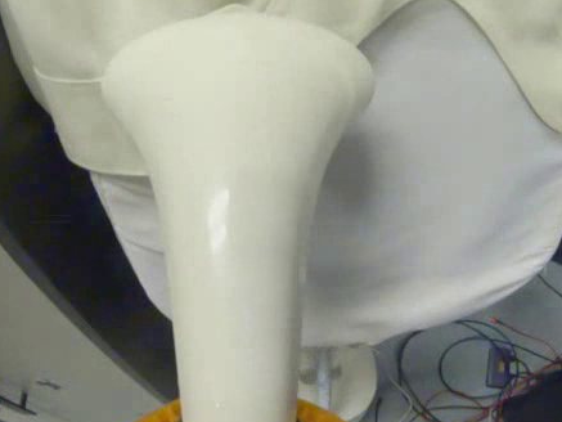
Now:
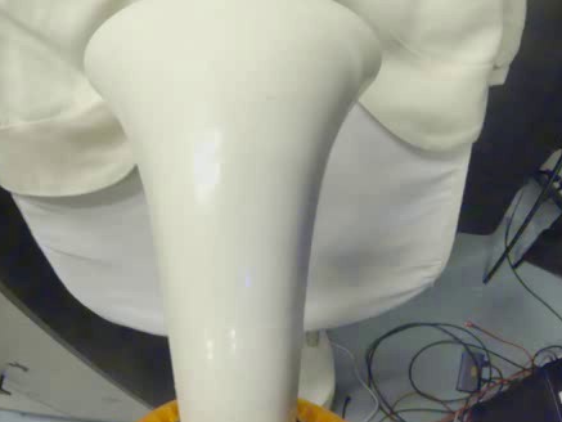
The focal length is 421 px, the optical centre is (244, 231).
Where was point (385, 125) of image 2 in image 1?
[534, 108]
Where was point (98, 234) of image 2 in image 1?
hidden
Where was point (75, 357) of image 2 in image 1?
[121, 370]
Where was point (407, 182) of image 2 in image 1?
[538, 166]
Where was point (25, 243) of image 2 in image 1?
[76, 241]
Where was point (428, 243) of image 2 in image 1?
[544, 230]
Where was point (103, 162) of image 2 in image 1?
hidden
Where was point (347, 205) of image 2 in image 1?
[494, 190]
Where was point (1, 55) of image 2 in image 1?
out of view
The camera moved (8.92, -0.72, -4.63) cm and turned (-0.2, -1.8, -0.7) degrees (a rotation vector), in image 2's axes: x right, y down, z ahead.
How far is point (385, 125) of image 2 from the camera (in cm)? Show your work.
In image 1: (534, 108)
Lens distortion: too large to triangulate
Depth ~ 22.1 cm
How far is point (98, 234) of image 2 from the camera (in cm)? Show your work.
In image 1: hidden, so can't triangulate
Depth ~ 29.6 cm
